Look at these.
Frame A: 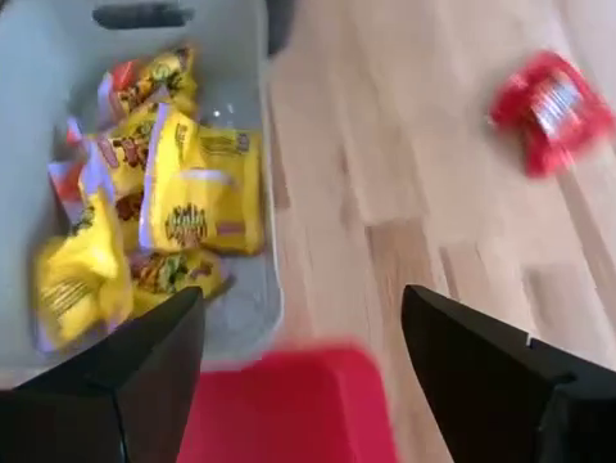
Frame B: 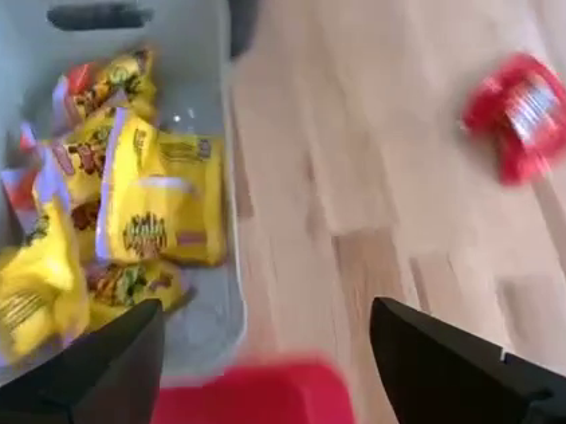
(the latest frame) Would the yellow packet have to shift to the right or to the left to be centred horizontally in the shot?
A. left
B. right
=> B
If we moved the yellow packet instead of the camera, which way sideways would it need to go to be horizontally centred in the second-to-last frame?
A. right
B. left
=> A
